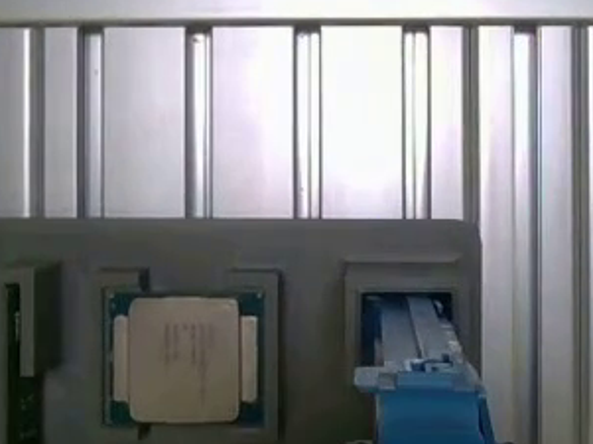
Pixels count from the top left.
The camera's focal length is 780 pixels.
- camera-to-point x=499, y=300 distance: 28 centimeters
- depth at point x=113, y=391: 27 centimeters
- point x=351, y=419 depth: 27 centimeters
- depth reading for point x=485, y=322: 28 centimeters
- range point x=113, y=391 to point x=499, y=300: 14 centimeters
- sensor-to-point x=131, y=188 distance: 29 centimeters
